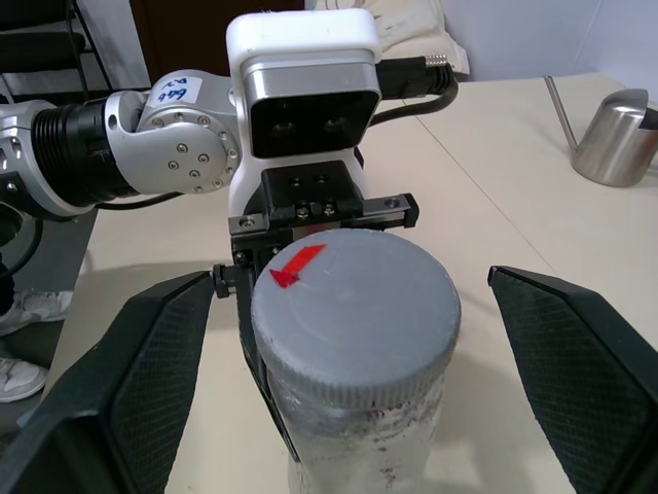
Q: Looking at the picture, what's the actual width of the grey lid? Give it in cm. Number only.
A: 5
